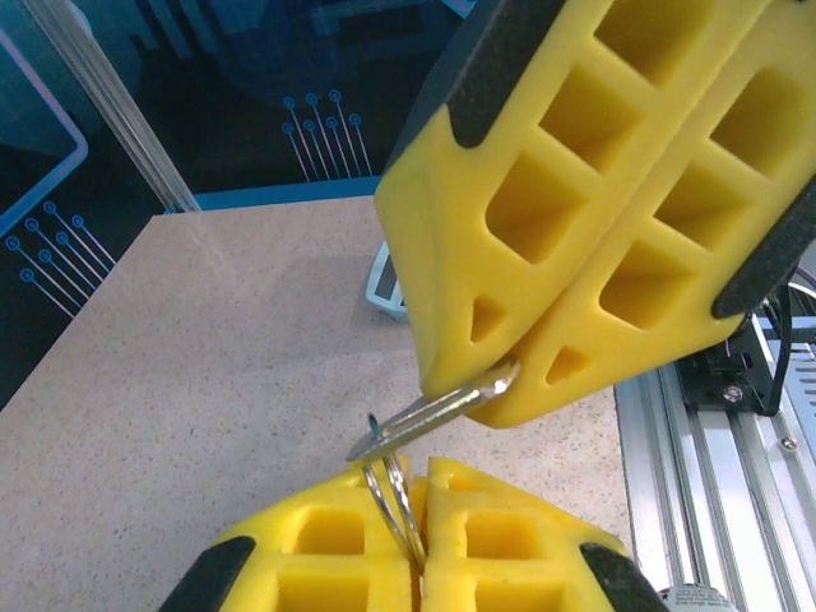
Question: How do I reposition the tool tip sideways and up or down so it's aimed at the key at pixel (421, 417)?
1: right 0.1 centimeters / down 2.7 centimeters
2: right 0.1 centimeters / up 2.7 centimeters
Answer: 2

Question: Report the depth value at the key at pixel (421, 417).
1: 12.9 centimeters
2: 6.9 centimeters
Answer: 2

